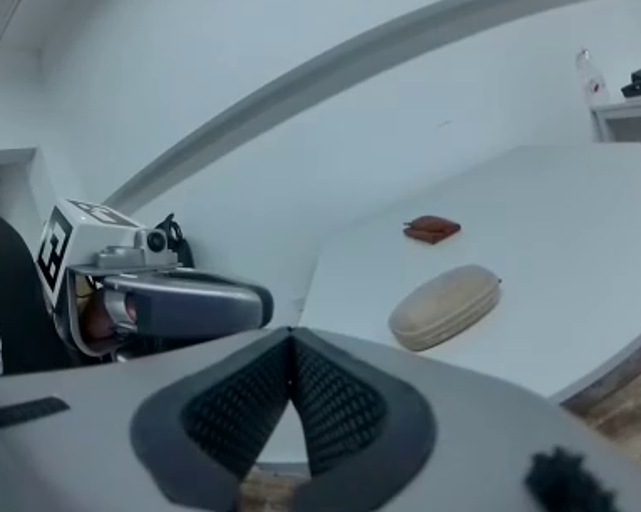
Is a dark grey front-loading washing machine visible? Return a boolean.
false
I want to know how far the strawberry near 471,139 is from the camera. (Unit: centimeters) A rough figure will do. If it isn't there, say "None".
None
